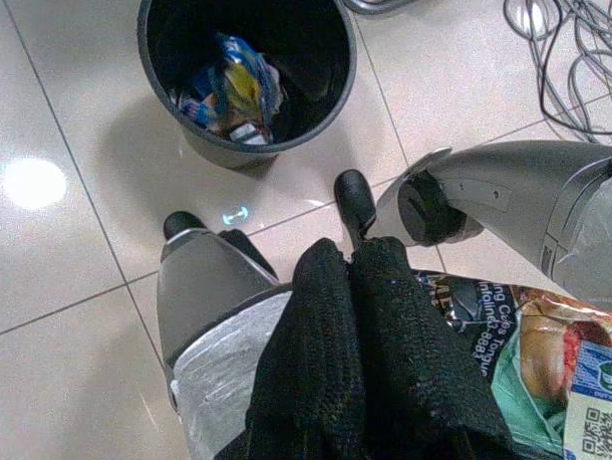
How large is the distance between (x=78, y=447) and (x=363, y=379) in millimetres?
743

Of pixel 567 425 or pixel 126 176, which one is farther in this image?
pixel 126 176

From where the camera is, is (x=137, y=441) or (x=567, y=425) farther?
(x=137, y=441)

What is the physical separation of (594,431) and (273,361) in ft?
0.226

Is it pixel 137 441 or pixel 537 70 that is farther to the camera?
pixel 537 70

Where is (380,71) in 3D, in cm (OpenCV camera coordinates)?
(14.4, -30.4, 78.5)

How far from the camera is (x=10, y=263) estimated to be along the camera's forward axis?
0.629 metres

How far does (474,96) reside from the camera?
0.846 m

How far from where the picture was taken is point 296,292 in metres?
0.076

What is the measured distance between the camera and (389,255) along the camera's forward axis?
0.279 ft

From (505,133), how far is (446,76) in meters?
0.178

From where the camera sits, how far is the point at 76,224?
2.132 ft

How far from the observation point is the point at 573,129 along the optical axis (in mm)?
912

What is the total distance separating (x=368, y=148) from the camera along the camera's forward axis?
776 millimetres

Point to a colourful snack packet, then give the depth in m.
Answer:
(538, 361), 0.089 m

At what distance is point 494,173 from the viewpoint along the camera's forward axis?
0.323 m

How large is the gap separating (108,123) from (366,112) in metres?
0.449

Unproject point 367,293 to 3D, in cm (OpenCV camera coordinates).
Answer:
(1.1, 1.2, 7.6)
